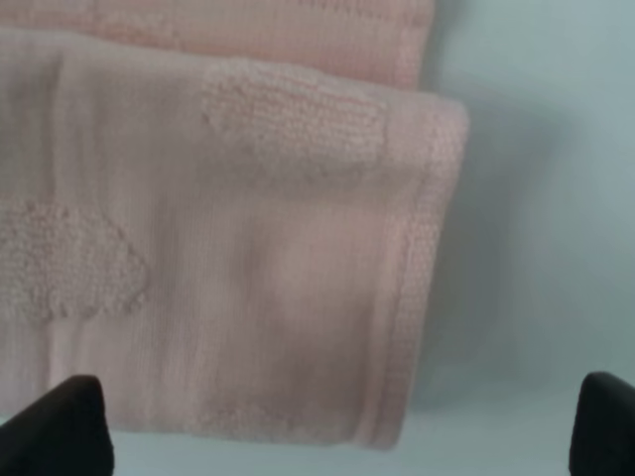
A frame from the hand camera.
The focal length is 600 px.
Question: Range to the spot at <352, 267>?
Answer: 14.9 cm

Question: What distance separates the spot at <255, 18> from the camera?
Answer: 14.6 cm

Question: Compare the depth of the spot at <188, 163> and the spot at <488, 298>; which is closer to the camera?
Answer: the spot at <188, 163>

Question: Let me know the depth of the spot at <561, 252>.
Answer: 16.6 cm

